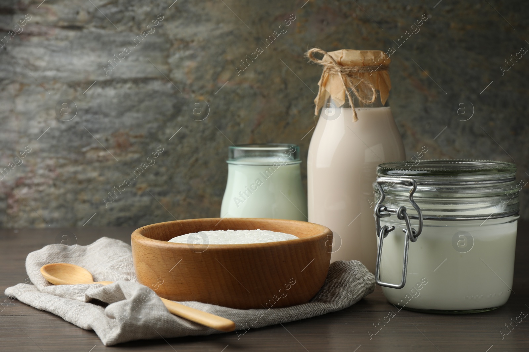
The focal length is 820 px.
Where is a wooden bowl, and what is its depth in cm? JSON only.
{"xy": [234, 264], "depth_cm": 54.7}
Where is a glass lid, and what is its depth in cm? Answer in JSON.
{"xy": [447, 168], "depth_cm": 63.6}
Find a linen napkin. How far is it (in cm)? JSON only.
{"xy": [145, 303], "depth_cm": 53.2}
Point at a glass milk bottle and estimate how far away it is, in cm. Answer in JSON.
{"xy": [351, 148], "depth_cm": 67.5}
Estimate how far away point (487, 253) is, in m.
0.56
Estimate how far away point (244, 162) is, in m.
0.73
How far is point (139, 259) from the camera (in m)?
0.58
